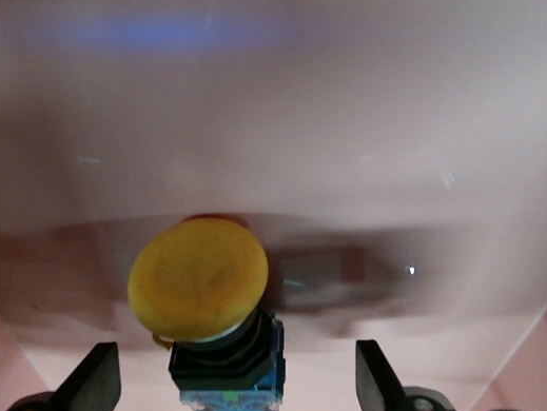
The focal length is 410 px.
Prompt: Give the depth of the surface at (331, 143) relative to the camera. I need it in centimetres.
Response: 11.0 cm

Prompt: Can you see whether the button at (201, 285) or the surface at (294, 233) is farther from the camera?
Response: the surface at (294, 233)

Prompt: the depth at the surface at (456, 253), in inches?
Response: 5.3 in

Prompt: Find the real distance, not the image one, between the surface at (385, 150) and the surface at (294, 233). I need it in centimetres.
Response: 4.0 cm

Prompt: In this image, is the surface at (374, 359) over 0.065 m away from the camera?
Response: yes

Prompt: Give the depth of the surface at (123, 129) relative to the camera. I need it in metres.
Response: 0.110 m

